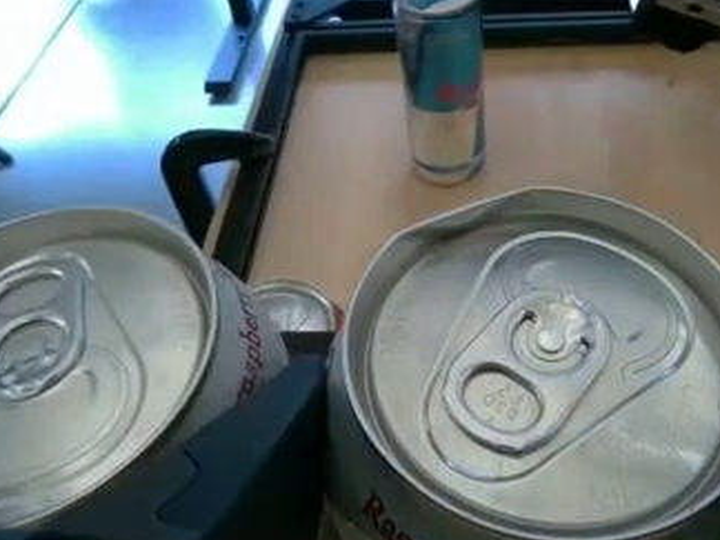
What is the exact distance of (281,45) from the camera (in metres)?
0.619

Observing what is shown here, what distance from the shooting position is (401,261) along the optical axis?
0.101 metres

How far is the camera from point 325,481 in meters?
0.095

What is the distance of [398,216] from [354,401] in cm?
40.5

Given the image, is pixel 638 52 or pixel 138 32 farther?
pixel 138 32

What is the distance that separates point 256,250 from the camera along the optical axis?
0.486 m

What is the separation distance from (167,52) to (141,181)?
0.636 metres

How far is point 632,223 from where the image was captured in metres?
0.100

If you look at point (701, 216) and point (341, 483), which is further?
point (701, 216)

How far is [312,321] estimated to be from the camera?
0.866 ft

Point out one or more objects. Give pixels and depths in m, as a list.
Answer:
- smooth cylindrical raspberry-lime can (545,407): 0.086 m

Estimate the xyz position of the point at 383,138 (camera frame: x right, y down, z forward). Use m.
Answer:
(0.019, -0.099, 0.545)

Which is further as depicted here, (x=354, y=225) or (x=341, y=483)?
(x=354, y=225)

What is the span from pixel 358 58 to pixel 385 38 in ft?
0.094

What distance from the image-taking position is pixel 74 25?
2.580 metres

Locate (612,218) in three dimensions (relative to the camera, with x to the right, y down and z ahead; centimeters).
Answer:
(3.7, -0.7, 10.1)

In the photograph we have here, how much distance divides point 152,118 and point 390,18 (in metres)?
1.638

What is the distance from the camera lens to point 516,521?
78 millimetres
